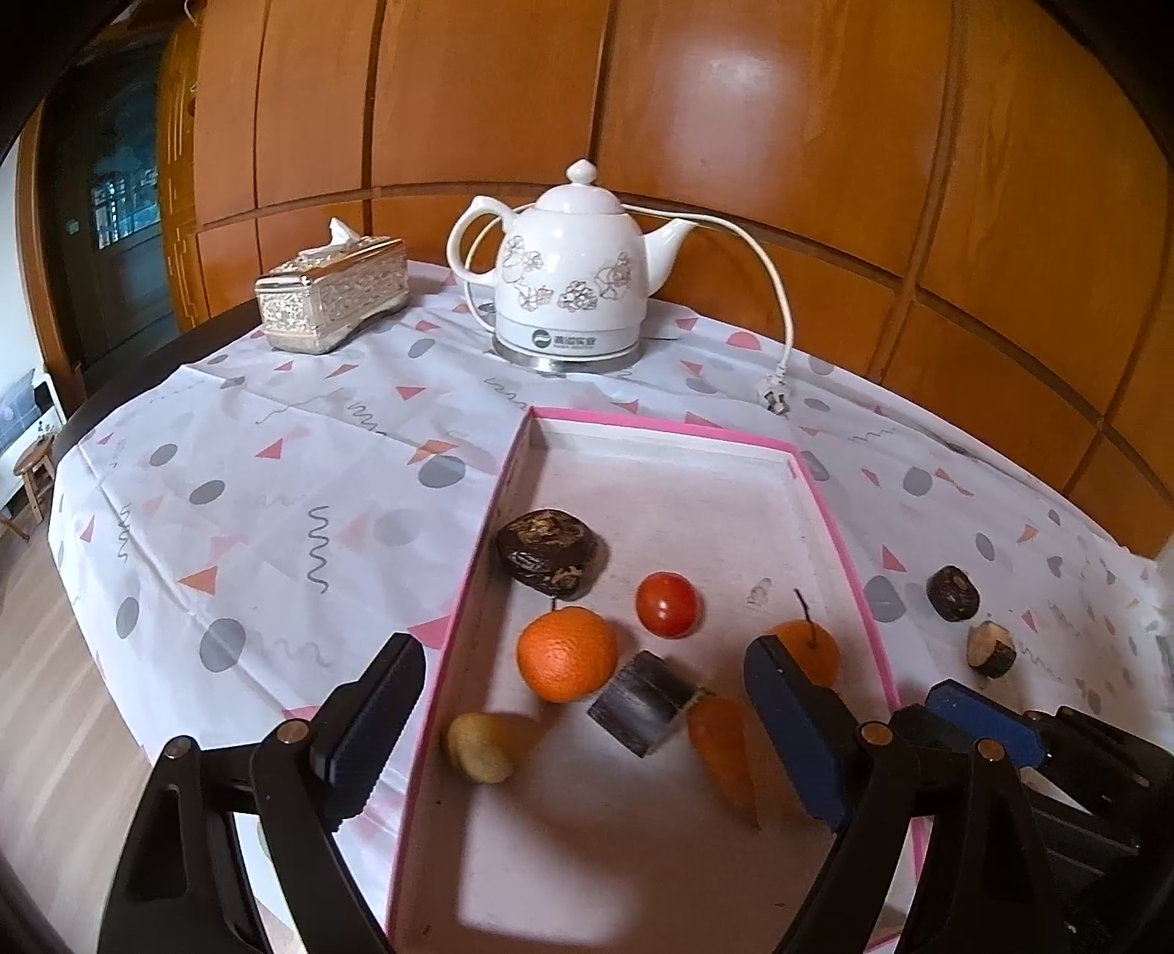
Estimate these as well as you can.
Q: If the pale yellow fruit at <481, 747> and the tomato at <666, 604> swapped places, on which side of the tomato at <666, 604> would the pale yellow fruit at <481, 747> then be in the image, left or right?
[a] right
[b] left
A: [a] right
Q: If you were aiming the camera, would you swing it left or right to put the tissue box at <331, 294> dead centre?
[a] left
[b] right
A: [a] left
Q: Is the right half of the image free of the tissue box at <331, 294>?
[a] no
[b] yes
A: [b] yes
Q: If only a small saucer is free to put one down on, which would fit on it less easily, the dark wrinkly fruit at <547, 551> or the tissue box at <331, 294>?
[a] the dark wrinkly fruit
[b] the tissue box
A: [b] the tissue box
